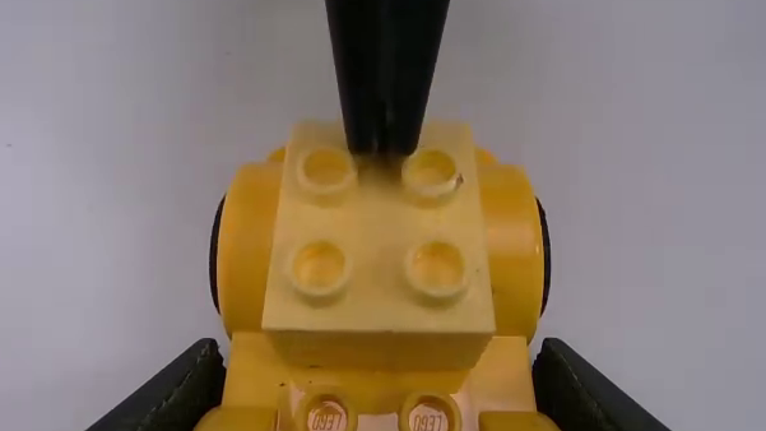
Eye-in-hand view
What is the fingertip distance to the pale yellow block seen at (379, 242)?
The fingertips are 3.3 centimeters from the pale yellow block seen at (379, 242).
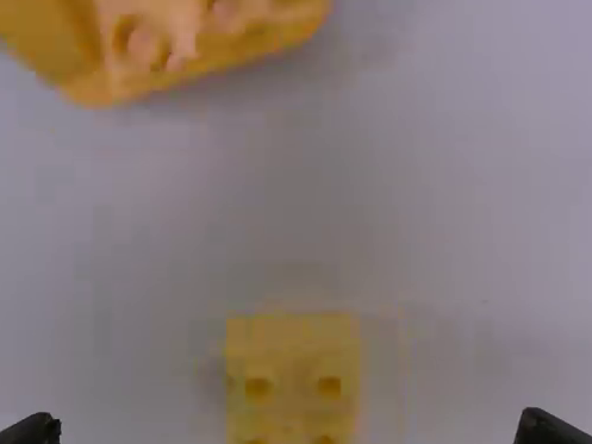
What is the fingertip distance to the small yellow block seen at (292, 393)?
The fingertips are 1.1 centimeters from the small yellow block seen at (292, 393).
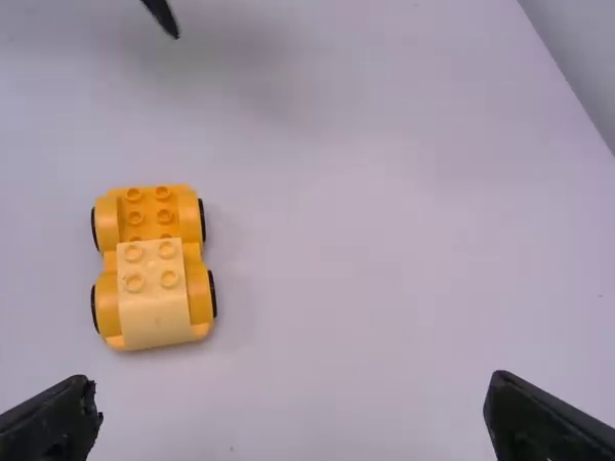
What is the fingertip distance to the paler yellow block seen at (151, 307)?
The fingertips are 11.5 centimeters from the paler yellow block seen at (151, 307).
